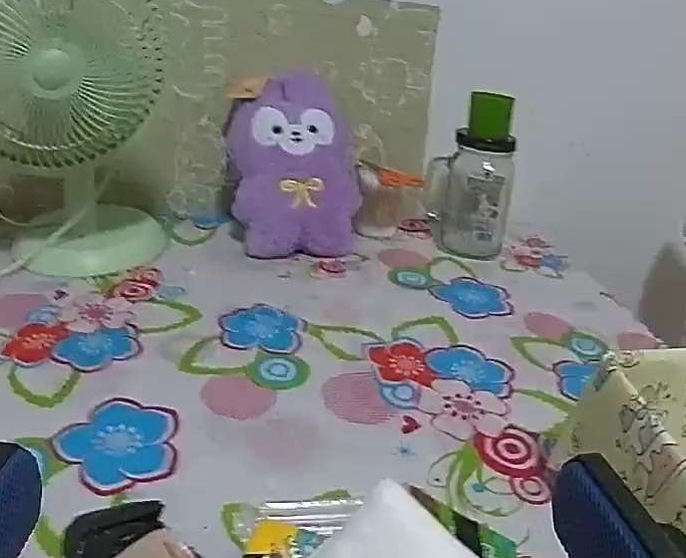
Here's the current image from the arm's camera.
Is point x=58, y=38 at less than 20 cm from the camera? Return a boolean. False
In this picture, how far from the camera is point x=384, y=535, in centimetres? 23.0 cm.
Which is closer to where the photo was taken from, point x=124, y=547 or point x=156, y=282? Point x=124, y=547.
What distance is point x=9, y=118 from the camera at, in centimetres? 45.9 cm.
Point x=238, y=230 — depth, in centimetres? 72.0 cm.
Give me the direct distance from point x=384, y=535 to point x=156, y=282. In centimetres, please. 40.9 cm.
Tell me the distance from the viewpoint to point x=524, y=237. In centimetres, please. 79.0 cm.
